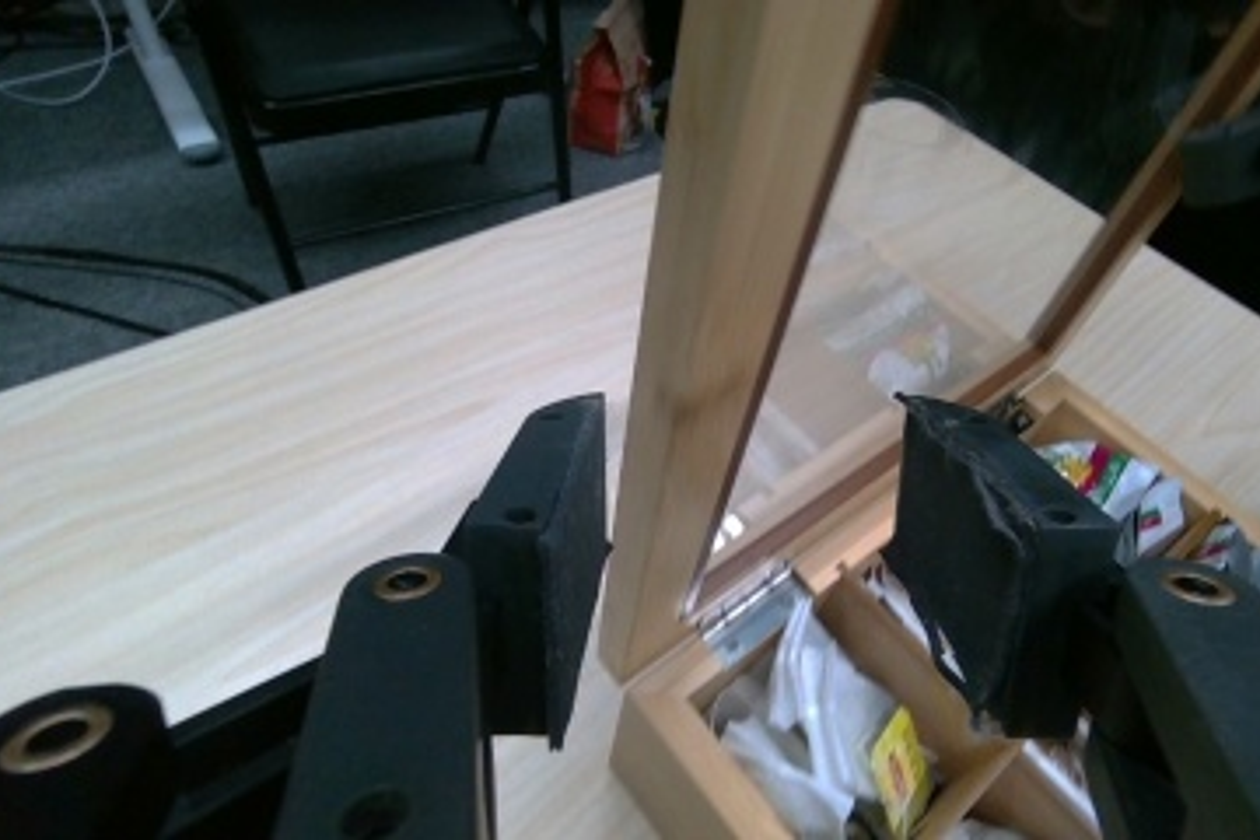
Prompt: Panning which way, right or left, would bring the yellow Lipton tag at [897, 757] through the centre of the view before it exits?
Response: right

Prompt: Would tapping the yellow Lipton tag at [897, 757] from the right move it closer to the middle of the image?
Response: yes

